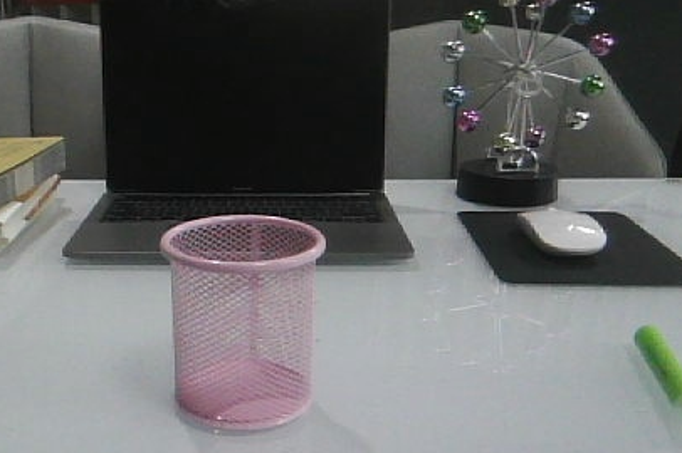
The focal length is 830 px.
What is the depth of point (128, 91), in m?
0.876
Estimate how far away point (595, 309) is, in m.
0.620
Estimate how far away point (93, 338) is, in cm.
57.9
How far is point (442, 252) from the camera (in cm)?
74.7
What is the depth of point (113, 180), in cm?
89.8
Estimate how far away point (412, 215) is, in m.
0.856
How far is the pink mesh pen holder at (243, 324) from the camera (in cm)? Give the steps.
Endpoints: (243, 215), (243, 432)
Real size ≈ 13.0 cm
Size in the image = 432 - 215 = 217 px
Distance = focal length * real size / size in the image = 830 * 13.0 / 217 = 49.7 cm
